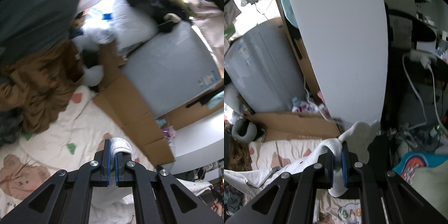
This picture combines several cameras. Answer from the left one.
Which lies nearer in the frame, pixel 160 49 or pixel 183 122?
pixel 160 49

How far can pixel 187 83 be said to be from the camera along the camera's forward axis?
50.1cm

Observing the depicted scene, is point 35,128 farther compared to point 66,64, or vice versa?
point 66,64

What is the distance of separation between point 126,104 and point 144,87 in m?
0.159

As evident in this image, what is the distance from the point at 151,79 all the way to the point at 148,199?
0.646 metres

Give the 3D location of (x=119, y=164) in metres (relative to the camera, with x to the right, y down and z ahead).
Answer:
(0.006, 0.041, 0.076)

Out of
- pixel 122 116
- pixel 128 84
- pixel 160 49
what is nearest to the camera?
pixel 160 49

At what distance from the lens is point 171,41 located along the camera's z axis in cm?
43.7

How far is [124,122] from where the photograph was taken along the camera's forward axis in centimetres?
75.7

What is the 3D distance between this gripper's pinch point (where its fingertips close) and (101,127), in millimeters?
455

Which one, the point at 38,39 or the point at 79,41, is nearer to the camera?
the point at 38,39

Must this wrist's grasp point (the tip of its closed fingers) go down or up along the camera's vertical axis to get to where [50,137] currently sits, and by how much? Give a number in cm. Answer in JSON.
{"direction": "down", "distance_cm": 5.7}

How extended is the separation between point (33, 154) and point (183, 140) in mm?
974

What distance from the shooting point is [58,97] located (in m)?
0.406

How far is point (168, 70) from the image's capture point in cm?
52.4

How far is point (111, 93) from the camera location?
2.375 ft

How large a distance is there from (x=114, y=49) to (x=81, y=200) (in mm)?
639

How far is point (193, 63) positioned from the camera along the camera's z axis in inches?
16.82

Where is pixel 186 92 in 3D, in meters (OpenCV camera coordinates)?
(0.456, -0.125, 0.530)

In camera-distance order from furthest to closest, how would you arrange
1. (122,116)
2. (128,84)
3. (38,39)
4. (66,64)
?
(122,116) → (128,84) → (66,64) → (38,39)

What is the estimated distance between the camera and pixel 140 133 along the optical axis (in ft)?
2.386

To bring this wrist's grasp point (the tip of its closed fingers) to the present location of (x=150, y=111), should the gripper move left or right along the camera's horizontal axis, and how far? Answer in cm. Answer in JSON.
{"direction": "right", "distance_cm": 24.3}

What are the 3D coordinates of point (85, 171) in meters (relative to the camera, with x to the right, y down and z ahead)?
(-0.019, 0.042, 0.066)

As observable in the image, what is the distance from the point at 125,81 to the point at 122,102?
14.9 centimetres

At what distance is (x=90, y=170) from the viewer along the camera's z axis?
67 mm

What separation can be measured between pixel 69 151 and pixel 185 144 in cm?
80.8

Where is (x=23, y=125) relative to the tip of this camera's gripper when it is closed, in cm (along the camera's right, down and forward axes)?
(-28.2, -0.2, 12.2)
